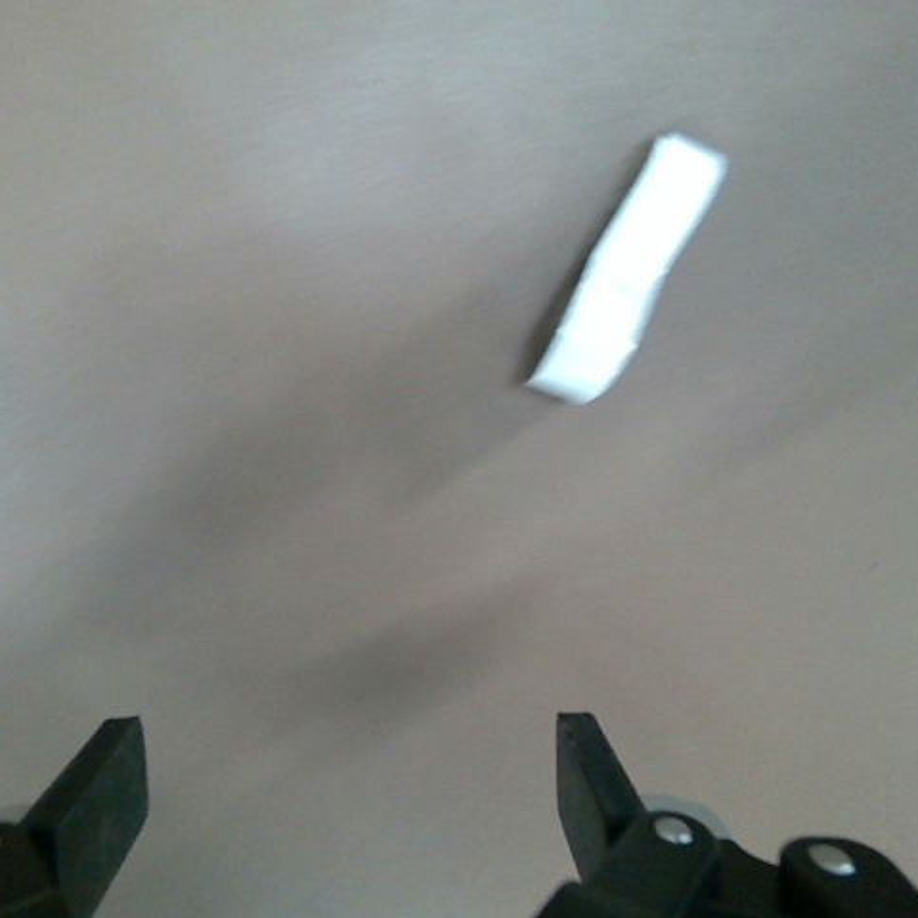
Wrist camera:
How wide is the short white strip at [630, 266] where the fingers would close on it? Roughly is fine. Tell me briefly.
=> Probably around 22 mm.
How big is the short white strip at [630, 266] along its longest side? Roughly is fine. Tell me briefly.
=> Estimated 75 mm.
